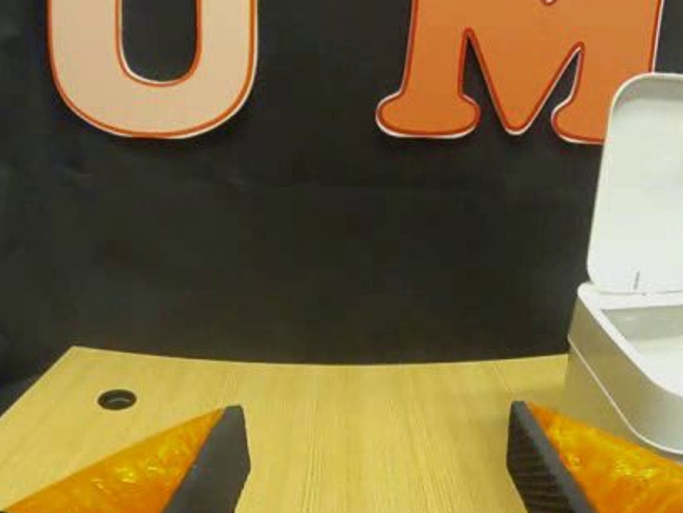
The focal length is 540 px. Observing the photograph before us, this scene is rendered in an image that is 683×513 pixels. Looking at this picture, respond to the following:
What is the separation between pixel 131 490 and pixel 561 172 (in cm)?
66.7

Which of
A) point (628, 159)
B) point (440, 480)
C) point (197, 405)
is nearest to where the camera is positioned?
point (628, 159)

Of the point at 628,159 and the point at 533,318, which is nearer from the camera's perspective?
the point at 628,159

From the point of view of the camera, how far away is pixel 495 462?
586 millimetres

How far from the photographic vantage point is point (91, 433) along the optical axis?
2.013 ft

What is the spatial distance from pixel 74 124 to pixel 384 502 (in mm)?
623

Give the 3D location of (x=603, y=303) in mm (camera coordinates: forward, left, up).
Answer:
(429, -227, -53)

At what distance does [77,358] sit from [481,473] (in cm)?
63.2

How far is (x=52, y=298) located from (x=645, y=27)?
93.5cm

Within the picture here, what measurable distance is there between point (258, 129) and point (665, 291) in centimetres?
48.9

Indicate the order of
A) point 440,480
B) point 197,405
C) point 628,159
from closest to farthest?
point 628,159 < point 440,480 < point 197,405

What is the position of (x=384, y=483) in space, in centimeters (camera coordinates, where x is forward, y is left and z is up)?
(56.0, -4.5, -29.6)

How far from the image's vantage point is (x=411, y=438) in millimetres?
641

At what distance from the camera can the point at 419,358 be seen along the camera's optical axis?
78.8cm

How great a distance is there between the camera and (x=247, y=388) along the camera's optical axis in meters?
0.75

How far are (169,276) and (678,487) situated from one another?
0.69 meters

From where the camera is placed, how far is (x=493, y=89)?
1.934ft

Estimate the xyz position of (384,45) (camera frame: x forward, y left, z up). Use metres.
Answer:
(0.565, -0.048, 0.271)

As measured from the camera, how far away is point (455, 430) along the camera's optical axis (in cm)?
65.4

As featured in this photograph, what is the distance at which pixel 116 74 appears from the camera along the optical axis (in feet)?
1.87

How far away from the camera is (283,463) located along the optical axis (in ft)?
1.95

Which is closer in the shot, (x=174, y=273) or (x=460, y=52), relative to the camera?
(x=460, y=52)
